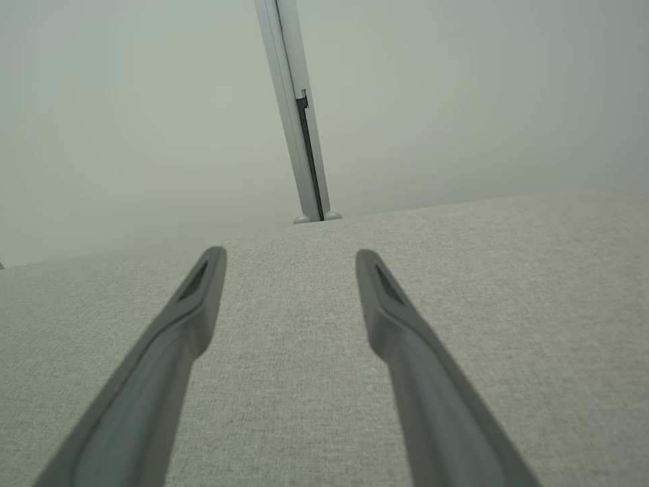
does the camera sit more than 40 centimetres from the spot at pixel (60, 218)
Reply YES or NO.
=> YES
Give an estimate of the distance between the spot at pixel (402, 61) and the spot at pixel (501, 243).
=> 40.4 centimetres
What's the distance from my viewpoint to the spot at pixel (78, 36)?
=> 57.9 centimetres
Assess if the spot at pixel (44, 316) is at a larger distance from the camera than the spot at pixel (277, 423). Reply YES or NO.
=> YES
